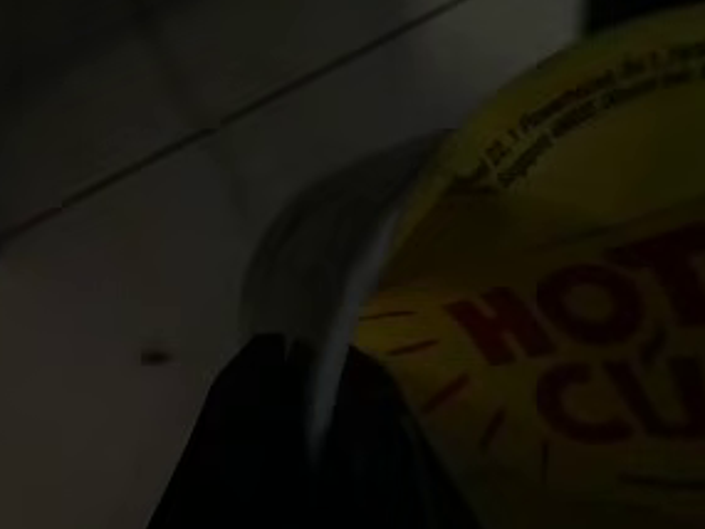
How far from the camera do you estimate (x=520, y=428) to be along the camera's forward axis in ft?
0.49

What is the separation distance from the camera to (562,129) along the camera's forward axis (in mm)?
116

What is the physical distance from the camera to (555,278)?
0.13 metres

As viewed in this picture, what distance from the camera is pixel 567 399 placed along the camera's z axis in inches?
5.74

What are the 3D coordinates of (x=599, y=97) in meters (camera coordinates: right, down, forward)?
(0.026, -0.018, 0.111)

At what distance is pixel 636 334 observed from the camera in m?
0.14

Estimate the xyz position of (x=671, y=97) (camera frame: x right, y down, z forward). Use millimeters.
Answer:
(34, -18, 112)

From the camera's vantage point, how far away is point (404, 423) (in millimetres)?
83

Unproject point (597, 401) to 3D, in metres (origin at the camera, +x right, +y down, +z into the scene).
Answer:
(0.034, 0.019, 0.145)

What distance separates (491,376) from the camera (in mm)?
145

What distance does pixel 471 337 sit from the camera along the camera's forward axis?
0.467 feet

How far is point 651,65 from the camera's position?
108 mm
